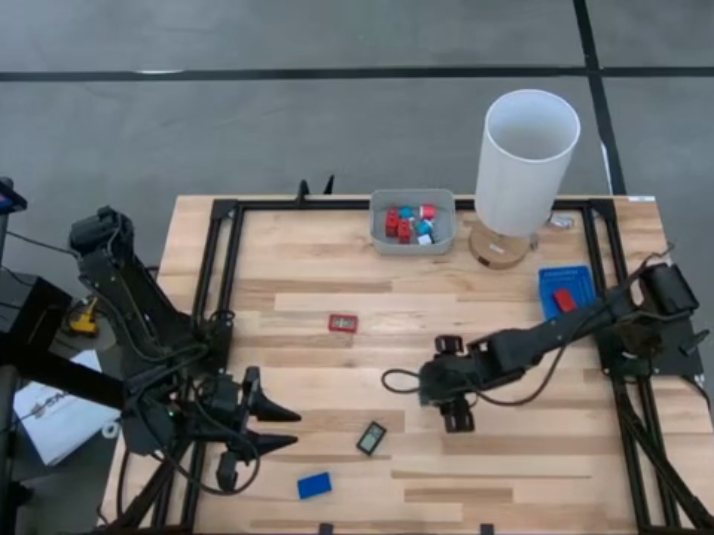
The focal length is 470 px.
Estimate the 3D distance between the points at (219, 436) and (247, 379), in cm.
8.9
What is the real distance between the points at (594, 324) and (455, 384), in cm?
22.9
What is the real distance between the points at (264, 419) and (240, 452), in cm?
8.6
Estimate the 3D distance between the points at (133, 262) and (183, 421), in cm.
29.0
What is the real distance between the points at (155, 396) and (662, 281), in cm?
72.5
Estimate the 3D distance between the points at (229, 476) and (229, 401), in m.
0.094
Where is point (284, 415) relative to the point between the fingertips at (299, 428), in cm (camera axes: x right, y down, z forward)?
-2.4, -1.7, 0.9
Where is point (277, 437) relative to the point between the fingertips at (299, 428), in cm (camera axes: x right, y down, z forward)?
-2.7, 0.5, -2.5
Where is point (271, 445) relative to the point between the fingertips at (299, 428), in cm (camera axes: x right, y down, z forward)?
-3.4, 1.4, -2.9
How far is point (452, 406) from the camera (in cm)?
87.5
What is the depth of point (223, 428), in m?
0.660
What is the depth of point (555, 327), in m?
0.703
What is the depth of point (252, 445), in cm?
65.9
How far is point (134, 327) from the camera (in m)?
0.687
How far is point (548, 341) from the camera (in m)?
0.707
